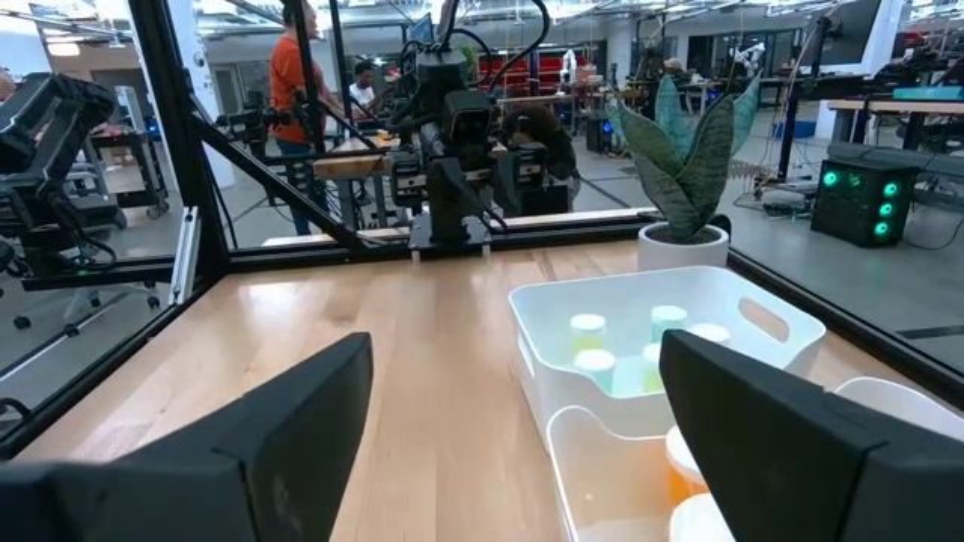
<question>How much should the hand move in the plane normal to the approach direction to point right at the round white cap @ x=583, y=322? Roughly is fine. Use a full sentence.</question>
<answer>It's 7 centimeters right and 12 centimeters down in the gripper's frame.</answer>
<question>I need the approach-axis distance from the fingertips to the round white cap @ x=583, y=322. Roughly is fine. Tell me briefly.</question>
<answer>Looks like 25 centimeters.</answer>
